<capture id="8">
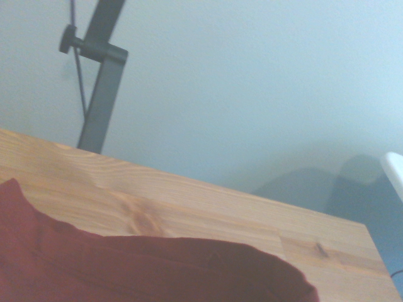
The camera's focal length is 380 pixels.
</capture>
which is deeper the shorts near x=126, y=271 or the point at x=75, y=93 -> point at x=75, y=93
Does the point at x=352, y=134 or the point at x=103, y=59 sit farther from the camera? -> point at x=352, y=134
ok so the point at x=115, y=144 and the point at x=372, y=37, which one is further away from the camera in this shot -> point at x=115, y=144
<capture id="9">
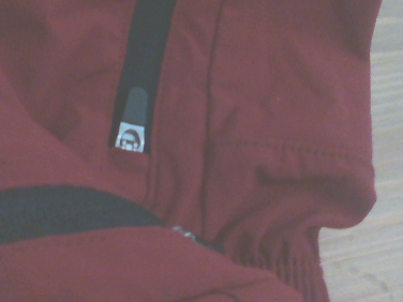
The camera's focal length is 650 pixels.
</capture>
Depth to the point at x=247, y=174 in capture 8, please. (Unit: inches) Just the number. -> 37
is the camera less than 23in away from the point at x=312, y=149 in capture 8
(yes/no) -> no
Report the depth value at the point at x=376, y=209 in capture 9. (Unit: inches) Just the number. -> 7
